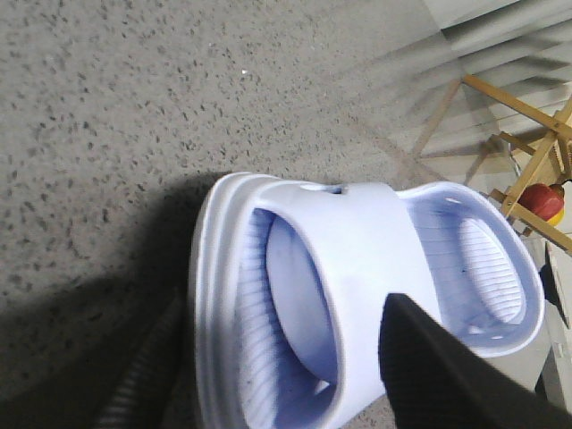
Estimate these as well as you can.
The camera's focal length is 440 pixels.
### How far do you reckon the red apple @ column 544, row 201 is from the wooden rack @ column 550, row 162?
97mm

